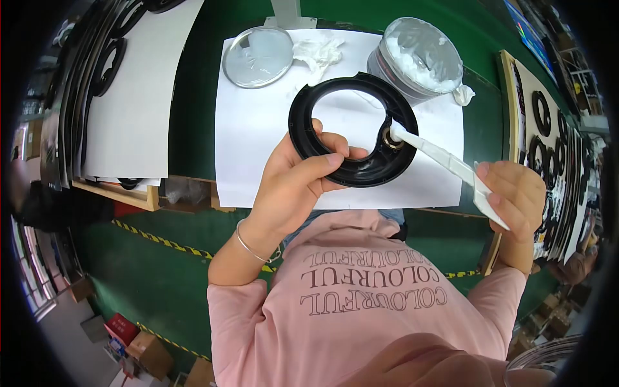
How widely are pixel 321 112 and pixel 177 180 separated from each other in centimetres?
83.0

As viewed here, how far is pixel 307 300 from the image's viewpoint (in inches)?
7.82

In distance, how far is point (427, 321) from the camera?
0.535ft

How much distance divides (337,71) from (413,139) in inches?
8.09

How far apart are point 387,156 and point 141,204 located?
0.44 metres

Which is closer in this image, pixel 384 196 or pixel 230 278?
pixel 230 278

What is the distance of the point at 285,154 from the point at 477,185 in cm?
18.3

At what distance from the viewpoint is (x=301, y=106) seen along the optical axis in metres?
0.19

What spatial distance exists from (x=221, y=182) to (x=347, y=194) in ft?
0.74

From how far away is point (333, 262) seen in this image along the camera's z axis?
0.24m

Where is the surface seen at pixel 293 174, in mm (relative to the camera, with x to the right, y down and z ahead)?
(-17, -16, 168)

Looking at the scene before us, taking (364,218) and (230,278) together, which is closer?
(230,278)

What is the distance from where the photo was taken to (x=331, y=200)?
0.34 m

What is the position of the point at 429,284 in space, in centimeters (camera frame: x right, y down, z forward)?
(14.5, 11.5, 19.9)

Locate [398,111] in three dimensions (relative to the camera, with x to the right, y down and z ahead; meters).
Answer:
(0.091, -0.089, 0.188)

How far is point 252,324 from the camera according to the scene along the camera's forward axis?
19.2cm

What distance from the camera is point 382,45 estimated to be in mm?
194

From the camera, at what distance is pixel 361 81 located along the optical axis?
19.1 cm

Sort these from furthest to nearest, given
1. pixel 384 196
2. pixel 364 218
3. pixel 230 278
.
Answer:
pixel 364 218 → pixel 384 196 → pixel 230 278

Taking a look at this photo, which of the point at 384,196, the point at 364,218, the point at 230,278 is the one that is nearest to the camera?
the point at 230,278

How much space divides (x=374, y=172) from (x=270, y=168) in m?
0.10

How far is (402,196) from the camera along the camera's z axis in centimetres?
33.2
